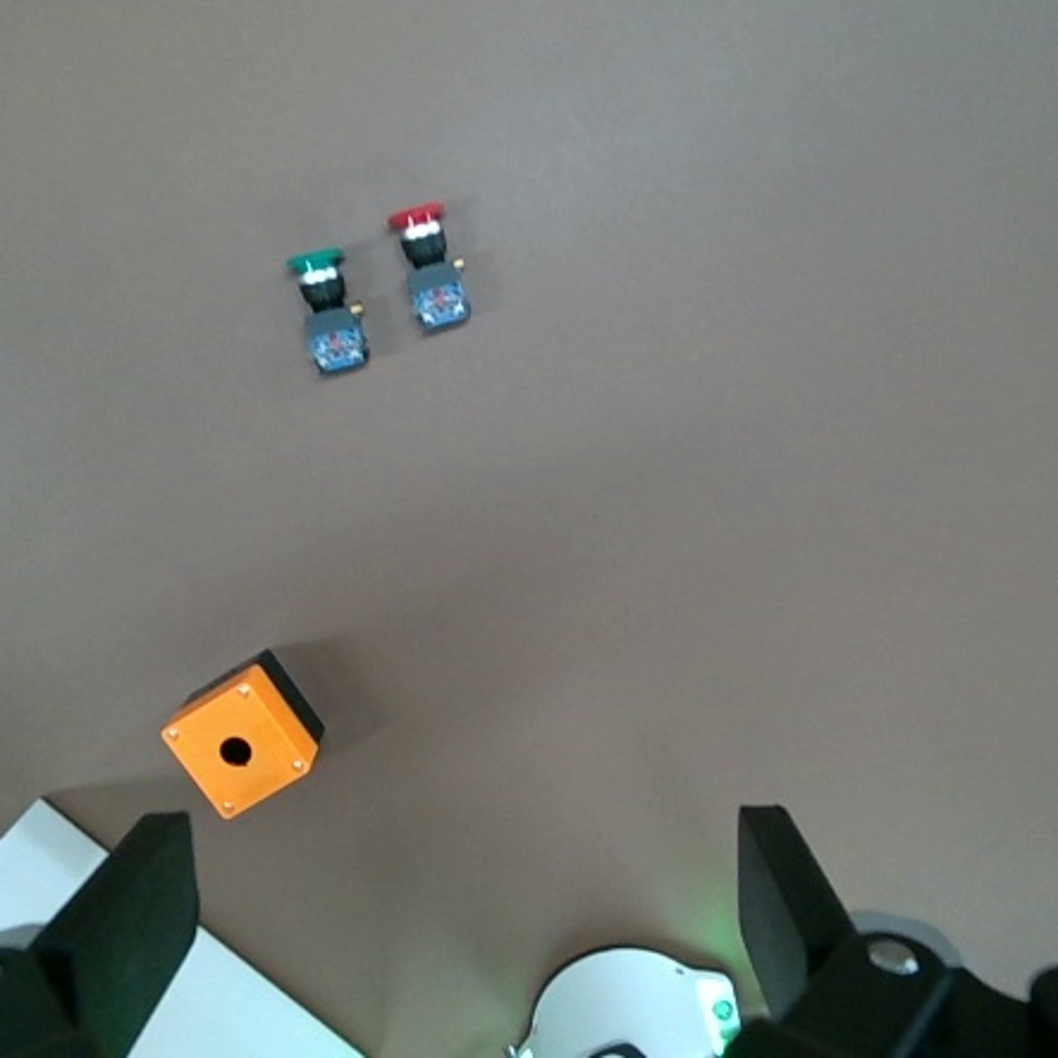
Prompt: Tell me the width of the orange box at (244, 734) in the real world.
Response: 9.0 centimeters wide.

